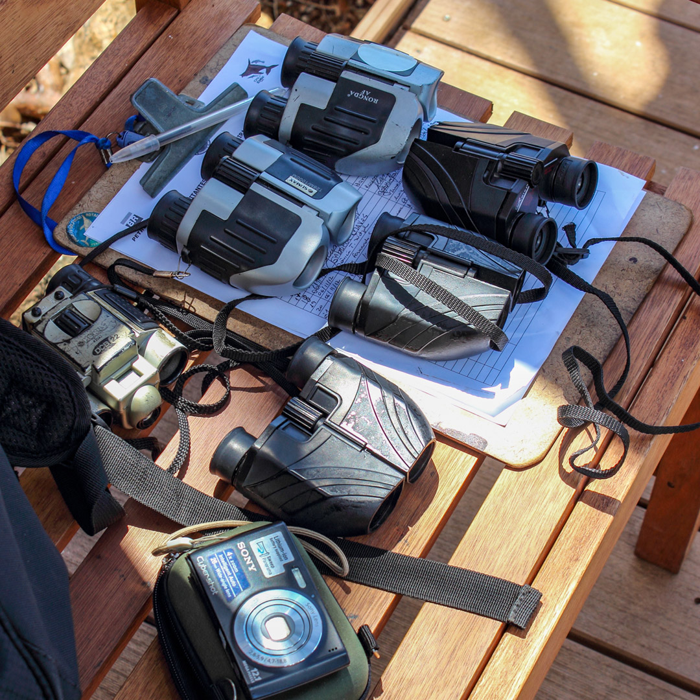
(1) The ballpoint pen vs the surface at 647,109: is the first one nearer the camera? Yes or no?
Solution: Yes
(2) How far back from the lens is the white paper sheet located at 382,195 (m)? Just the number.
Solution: 0.682
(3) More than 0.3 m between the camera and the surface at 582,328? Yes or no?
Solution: Yes
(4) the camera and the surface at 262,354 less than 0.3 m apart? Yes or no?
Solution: No
